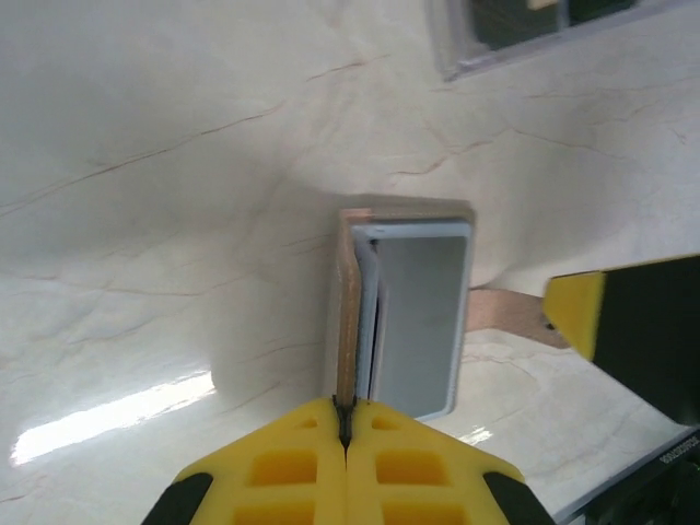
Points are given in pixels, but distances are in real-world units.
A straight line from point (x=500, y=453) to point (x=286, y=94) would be 22 cm long.
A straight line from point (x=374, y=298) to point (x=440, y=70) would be 10 cm long.
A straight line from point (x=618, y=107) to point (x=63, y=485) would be 31 cm long.
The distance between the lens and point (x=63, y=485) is 15 cm.
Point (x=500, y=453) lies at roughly 25 cm from the camera.
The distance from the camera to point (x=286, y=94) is 15 cm.
